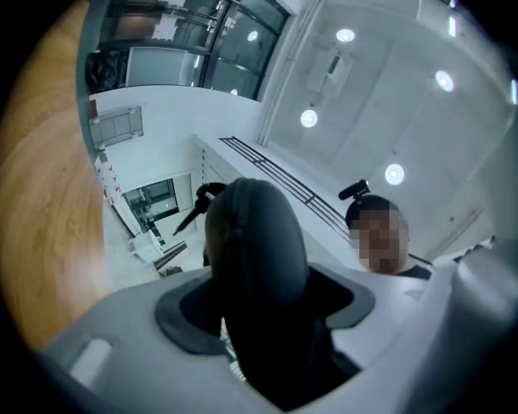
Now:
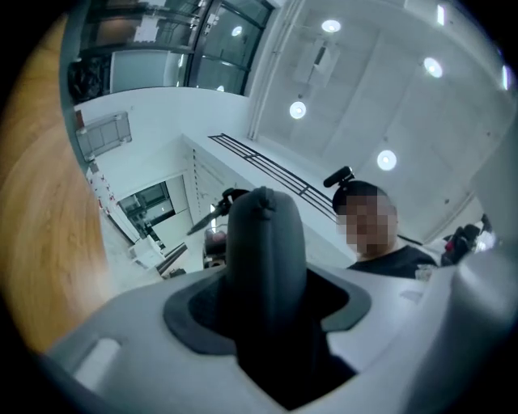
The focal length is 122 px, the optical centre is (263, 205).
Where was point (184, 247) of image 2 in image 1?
[184, 245]
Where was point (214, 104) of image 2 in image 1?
[226, 107]
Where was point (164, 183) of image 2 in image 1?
[171, 180]
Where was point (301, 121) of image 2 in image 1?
[312, 130]
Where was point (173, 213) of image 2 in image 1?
[177, 210]
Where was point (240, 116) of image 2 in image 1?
[252, 121]
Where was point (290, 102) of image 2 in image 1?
[301, 110]
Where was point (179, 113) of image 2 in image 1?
[192, 113]
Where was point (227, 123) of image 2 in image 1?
[238, 126]
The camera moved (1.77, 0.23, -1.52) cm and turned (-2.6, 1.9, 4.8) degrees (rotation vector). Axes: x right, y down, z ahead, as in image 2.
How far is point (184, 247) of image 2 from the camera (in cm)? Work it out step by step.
Match in image 1: (184, 245)
Lens distortion: too large to triangulate
Depth by eye ≈ 436.6 cm
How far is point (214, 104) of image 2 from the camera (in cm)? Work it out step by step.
Match in image 1: (226, 107)
Lens distortion: too large to triangulate
Depth by eye ≈ 242.2 cm
